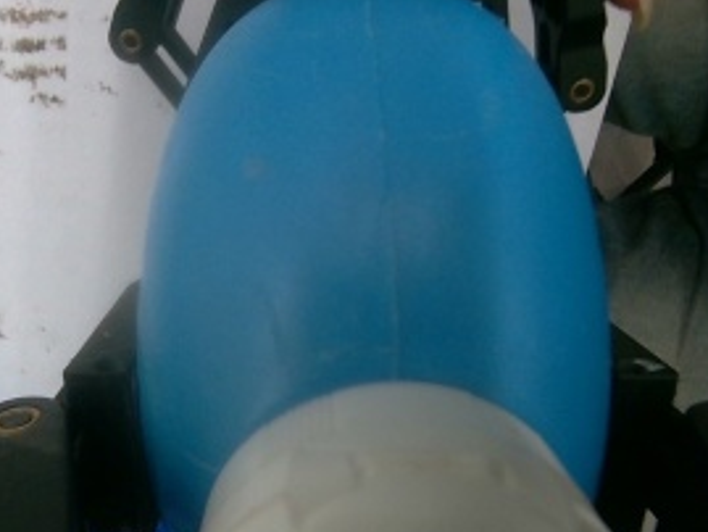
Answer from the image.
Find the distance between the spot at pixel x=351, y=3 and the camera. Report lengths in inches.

3 in

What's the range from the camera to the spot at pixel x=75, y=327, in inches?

10 in

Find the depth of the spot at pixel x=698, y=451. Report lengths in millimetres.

71 mm

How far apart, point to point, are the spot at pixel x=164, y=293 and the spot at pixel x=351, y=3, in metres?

0.05 m

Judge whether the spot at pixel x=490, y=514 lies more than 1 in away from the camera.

yes

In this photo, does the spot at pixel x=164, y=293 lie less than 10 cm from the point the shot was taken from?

yes

